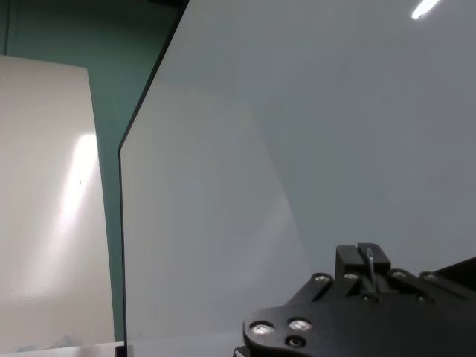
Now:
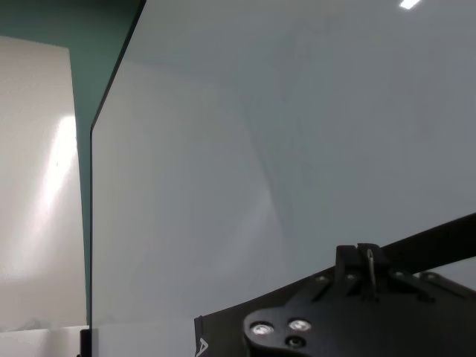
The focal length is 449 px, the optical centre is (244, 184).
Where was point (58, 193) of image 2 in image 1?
[82, 210]
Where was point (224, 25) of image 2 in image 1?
[268, 45]
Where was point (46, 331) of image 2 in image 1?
[78, 348]
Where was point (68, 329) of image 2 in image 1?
[99, 346]
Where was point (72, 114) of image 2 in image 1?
[92, 133]
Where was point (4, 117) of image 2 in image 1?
[27, 137]
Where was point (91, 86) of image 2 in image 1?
[109, 104]
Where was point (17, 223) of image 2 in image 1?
[44, 241]
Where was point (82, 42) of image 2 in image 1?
[98, 61]
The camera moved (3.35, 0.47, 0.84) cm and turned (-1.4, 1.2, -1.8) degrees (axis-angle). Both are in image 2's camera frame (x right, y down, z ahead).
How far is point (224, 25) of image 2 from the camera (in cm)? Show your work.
Match in image 1: (268, 45)
Lens distortion: small
Without the rotation = (268, 45) rotated by (1.4, -1.2, 1.8) degrees = (263, 34)
Disparity in x = 263 - 224 = 39 px
Pixels from centre = 263 - 244 = 19 px
Depth = (focal length × move right - pixels from centre × move ahead) / disparity = (449 × 3.35 - 19 × 0.84) / 39 = (1504.15 - 15.96) / 39 = 1488.19 / 39 = 38.2 cm
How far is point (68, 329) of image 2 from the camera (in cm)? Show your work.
Match in image 1: (99, 346)
Lens distortion: small
Without the rotation = (99, 346) rotated by (1.4, -1.2, 1.8) degrees = (85, 330)
Disparity in x = 85 - 68 = 17 px
Pixels from centre = 85 - 244 = -159 px
Depth = (focal length × move right - pixels from centre × move ahead) / disparity = (449 × 3.35 - (-159) × 0.84) / 17 = (1504.15 - (-133.56)) / 17 = 1637.71 / 17 = 96.3 cm
